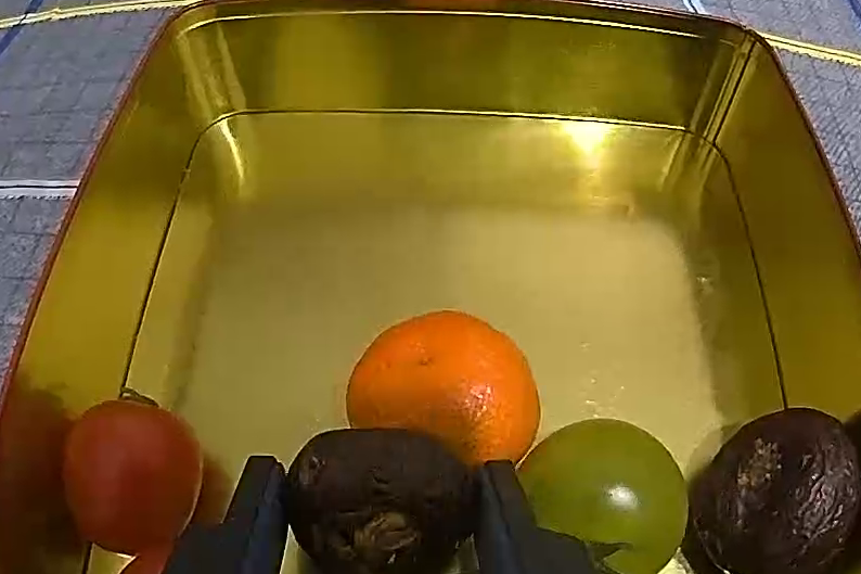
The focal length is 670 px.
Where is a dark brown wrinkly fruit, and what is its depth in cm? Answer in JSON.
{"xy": [380, 514], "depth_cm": 10.4}
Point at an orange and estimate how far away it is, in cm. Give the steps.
Pixel: (445, 384)
Edges: (361, 354), (540, 412)
Apparent span = √((540 - 361)² + (412 - 354)²) = 188 px
Real span ≈ 3.9 cm
Distance = focal length × real span / apparent span = 670 × 3.9 / 188 = 13.9 cm
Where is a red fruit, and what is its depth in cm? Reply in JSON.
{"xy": [130, 471], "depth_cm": 12.7}
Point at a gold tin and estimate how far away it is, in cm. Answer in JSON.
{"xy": [840, 243], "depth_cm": 12.5}
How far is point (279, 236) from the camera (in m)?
0.190
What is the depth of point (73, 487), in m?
0.127
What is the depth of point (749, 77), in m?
0.165
